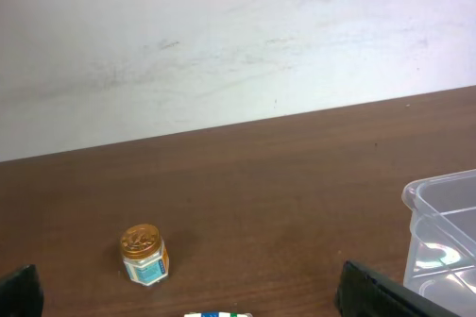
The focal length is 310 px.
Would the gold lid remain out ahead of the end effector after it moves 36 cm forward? No
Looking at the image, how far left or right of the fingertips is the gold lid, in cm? 4.9 cm to the left
